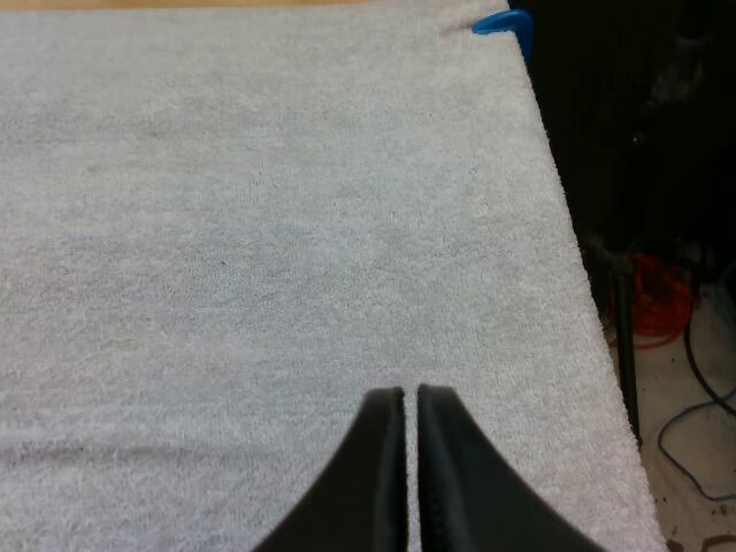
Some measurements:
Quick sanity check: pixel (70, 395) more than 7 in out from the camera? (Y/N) Y.
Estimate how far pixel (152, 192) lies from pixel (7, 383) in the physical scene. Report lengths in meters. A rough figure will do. About 0.16 m.
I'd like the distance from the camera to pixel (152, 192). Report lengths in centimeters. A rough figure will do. About 47 cm.
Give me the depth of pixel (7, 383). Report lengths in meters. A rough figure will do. About 0.37 m.
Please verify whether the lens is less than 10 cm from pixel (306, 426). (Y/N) N.
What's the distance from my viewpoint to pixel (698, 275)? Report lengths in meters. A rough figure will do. About 1.30 m.
